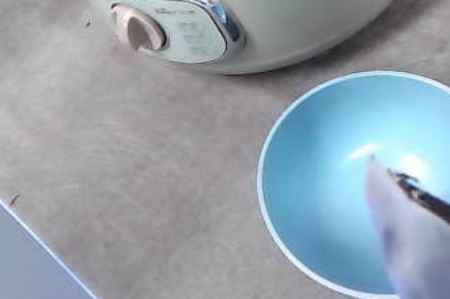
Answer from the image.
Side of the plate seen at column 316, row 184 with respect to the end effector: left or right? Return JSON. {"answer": "right"}
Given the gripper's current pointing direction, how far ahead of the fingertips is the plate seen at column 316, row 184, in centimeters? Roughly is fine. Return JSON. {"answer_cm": 19}
